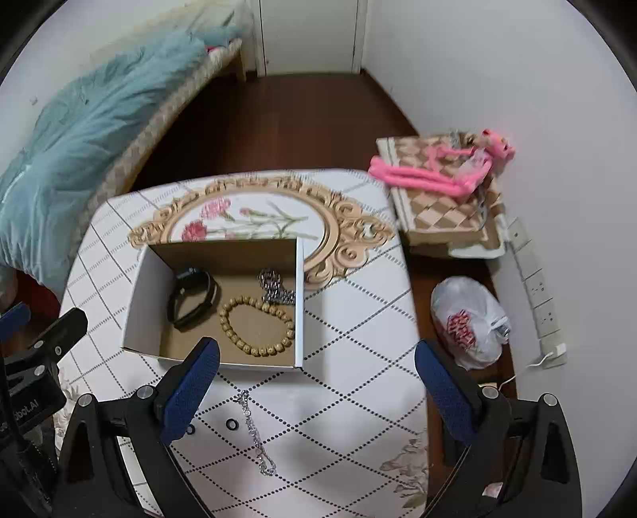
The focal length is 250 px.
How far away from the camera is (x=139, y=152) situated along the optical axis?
486 millimetres

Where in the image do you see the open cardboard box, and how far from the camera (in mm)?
[139,294], 208 mm

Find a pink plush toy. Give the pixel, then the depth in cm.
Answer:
[438,171], 70.0 cm

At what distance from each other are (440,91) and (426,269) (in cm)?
80.2

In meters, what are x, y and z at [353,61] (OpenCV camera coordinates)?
(0.324, -1.865, 1.572)

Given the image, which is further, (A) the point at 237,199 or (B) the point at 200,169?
(B) the point at 200,169

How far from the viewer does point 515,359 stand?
0.540 meters

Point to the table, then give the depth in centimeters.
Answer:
(358, 319), 26.4 centimeters

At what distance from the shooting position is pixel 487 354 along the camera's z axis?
52.8 cm

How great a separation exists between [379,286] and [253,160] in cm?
99.5

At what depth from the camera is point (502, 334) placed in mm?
518

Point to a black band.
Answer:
(194, 299)

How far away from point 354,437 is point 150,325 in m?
0.248

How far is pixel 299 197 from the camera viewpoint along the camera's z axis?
34.4cm

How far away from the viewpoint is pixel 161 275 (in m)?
0.249

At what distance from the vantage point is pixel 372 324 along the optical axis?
0.856 feet

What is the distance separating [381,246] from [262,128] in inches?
48.07

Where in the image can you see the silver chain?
[254, 434]

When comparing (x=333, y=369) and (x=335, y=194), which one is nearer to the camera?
(x=333, y=369)

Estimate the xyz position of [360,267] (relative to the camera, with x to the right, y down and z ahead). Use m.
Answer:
(0.052, -0.004, 0.293)

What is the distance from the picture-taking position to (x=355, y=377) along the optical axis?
23.5cm

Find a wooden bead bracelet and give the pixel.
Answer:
(257,325)
